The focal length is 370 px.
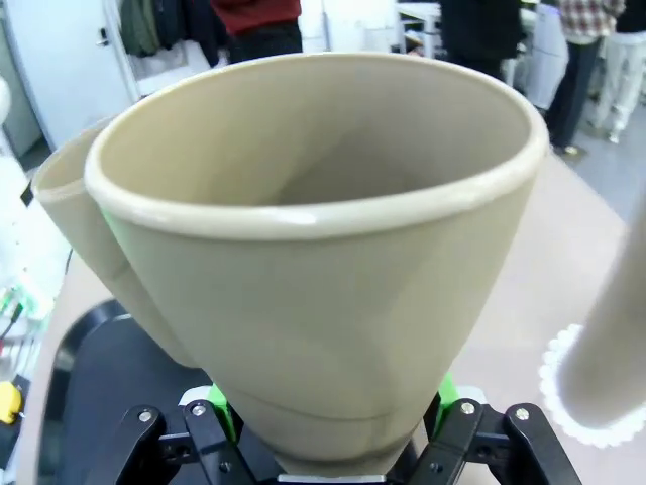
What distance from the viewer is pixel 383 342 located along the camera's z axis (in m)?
0.061

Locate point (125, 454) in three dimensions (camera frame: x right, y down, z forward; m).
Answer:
(-0.053, 0.052, 0.076)

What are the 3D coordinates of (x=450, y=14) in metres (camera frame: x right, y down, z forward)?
(0.650, -1.254, 1.532)

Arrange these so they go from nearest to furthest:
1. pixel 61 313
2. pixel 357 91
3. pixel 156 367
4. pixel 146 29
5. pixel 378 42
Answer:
pixel 357 91
pixel 156 367
pixel 61 313
pixel 146 29
pixel 378 42

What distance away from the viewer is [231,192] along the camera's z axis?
10.7cm

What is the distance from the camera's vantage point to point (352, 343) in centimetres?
6.0

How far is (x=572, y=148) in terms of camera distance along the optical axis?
1921 mm

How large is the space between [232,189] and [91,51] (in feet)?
13.081

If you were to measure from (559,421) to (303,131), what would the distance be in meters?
0.218

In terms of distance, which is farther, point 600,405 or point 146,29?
point 146,29

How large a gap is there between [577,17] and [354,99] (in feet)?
6.657

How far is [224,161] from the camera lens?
0.102 metres

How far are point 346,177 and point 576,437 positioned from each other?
0.681ft

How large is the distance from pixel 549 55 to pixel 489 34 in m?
0.989

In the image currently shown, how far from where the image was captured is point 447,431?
89 millimetres

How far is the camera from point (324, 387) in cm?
6.8

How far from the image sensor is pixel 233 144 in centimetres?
10.2

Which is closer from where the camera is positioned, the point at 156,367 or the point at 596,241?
the point at 156,367

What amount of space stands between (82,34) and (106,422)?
395.0cm

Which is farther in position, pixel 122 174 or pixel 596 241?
pixel 596 241

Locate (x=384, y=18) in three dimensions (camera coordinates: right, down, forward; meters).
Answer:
(0.631, -2.555, 3.330)

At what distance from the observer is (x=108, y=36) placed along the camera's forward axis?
2.668 metres

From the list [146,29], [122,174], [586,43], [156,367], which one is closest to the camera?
[122,174]
